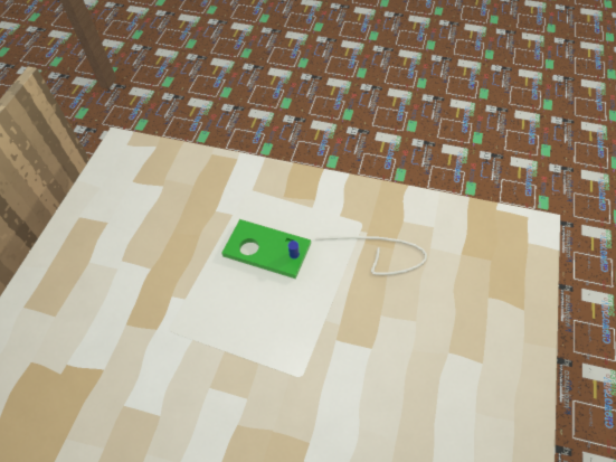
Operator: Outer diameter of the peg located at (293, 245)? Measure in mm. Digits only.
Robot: 18
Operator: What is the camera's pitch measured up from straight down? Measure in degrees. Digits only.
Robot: 35
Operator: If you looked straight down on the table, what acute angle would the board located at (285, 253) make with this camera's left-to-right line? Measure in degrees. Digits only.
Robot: 20
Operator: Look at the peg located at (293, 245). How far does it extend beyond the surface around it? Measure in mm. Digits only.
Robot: 29
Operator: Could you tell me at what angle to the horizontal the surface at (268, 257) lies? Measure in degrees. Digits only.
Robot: 0
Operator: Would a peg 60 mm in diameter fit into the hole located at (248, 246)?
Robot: no
